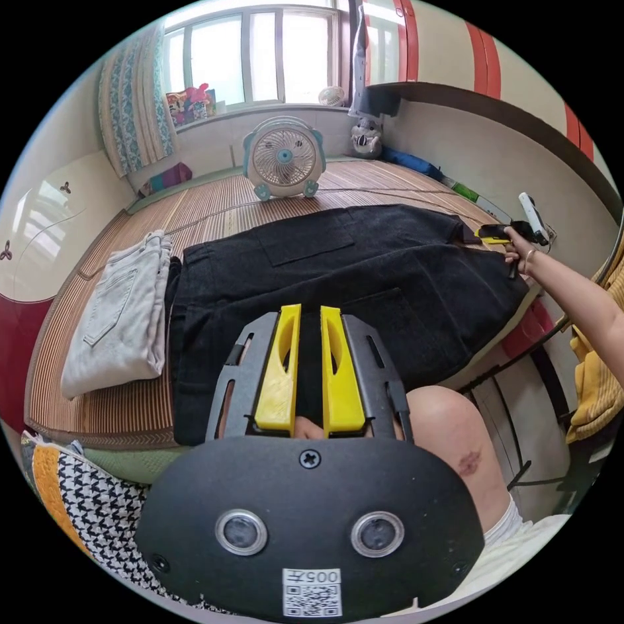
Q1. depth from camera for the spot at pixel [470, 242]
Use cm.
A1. roughly 48.8 cm

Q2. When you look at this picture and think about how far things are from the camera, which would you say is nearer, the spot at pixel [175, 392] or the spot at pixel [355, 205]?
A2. the spot at pixel [175, 392]

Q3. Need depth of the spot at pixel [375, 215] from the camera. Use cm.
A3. roughly 55.6 cm

